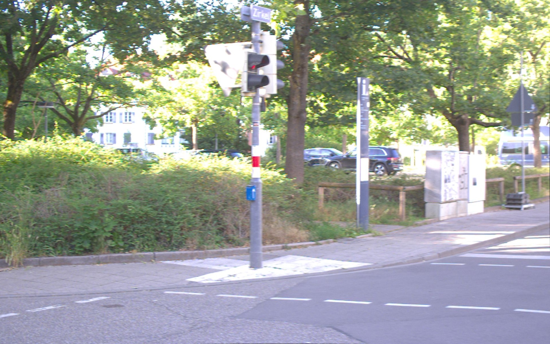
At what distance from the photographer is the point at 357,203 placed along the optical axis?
21081 millimetres

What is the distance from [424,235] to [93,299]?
8512 millimetres

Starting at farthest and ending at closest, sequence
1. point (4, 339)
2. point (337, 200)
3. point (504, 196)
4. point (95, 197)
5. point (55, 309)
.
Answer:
point (504, 196)
point (337, 200)
point (95, 197)
point (55, 309)
point (4, 339)

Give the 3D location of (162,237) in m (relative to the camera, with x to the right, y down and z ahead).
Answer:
(-1.57, 0.97, 13.91)

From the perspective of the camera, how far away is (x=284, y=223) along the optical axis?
1581cm

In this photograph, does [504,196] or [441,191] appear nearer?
[441,191]

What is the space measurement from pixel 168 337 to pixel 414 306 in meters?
2.86

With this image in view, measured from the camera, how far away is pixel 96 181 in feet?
47.5

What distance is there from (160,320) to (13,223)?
5.18 m

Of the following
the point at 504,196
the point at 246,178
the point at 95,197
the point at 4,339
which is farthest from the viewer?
the point at 504,196

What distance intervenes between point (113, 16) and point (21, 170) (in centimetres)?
1113

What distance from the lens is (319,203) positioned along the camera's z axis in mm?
21385

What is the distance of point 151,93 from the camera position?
40.0 meters

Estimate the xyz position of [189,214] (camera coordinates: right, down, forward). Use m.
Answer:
(-1.21, 0.65, 14.08)

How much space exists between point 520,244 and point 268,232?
605 centimetres

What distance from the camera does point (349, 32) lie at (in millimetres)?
24411

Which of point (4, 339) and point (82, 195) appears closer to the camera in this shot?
point (4, 339)

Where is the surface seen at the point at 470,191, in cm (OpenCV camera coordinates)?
(442, 52, 2198)

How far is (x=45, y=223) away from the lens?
1330 cm

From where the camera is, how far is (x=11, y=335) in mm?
8608

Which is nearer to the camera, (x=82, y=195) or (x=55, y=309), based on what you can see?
(x=55, y=309)

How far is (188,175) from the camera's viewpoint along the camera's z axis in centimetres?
1521

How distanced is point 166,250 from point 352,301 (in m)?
4.11
